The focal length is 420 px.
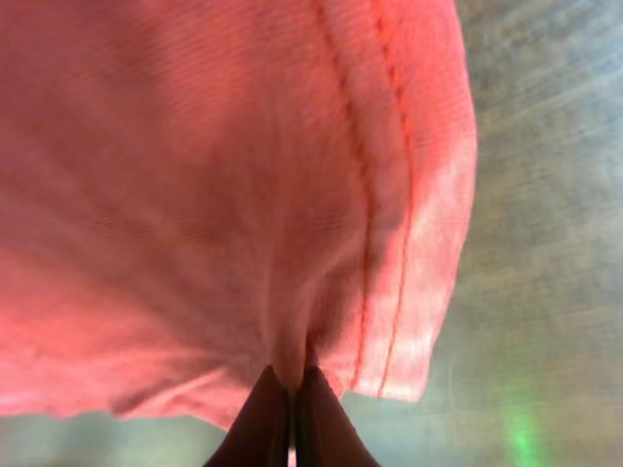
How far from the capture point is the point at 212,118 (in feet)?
0.232

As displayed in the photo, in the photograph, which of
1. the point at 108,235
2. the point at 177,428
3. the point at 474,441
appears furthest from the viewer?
the point at 177,428

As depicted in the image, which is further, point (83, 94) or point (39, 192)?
point (39, 192)

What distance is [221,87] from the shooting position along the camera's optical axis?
66mm

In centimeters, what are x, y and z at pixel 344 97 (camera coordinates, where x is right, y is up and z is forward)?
(0.5, 2.0, 6.3)

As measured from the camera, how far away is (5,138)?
8.3cm

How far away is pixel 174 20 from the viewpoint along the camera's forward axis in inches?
2.34

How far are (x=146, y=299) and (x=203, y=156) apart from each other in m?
0.051

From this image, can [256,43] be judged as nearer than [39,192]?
Yes

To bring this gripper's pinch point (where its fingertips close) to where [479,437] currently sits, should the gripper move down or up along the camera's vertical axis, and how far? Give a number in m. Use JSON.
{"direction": "down", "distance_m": 0.022}

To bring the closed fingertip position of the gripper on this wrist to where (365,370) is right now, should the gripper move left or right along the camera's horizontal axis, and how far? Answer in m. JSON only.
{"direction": "right", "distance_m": 0.018}

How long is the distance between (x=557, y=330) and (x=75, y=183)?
0.335 feet

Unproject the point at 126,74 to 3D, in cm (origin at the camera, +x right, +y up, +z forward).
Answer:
(-3.0, 2.6, 6.7)

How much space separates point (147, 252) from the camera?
97 millimetres

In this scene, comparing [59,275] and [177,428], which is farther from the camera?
[177,428]

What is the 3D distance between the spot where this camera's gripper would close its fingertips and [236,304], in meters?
0.022

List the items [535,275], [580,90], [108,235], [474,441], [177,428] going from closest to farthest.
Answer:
[580,90] < [535,275] < [108,235] < [474,441] < [177,428]

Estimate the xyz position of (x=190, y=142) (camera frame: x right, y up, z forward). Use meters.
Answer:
(-0.022, 0.016, 0.075)

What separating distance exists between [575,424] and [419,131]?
0.087 metres

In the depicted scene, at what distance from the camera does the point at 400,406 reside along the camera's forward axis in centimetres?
11.6

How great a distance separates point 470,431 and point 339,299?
63 mm

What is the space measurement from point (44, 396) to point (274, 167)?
0.176m

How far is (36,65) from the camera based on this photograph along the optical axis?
0.070 metres

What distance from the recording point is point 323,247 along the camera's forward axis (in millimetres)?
79

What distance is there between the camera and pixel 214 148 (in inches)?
2.94

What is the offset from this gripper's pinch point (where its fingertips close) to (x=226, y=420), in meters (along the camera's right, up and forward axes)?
(-0.025, -0.030, 0.049)

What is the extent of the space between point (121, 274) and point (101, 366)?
0.057m
